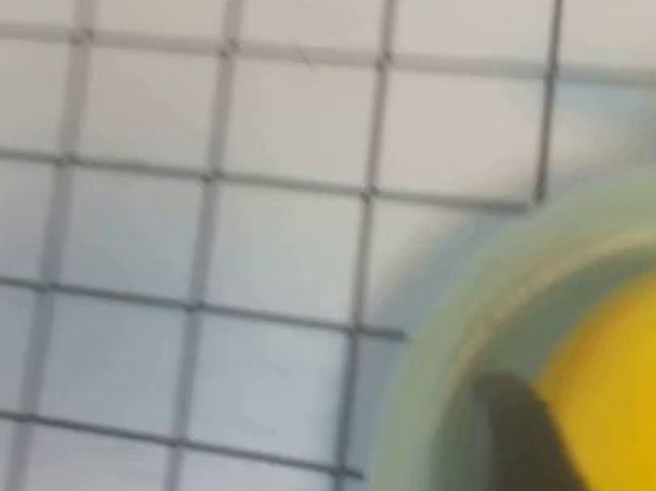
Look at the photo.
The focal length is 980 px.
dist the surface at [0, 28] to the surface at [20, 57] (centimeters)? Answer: 1.2 cm
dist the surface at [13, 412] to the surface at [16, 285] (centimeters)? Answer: 4.0 cm
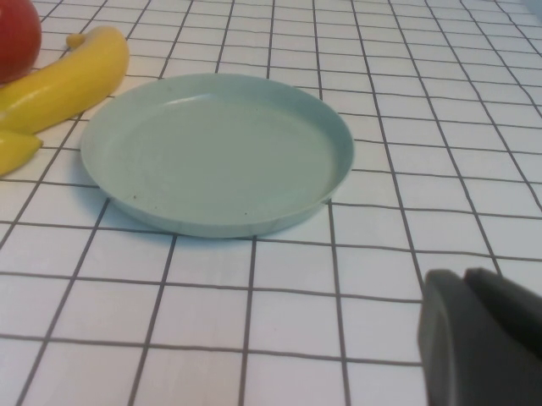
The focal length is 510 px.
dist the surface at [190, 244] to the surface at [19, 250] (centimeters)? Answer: 9.8 cm
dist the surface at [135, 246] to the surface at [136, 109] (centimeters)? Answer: 14.2 cm
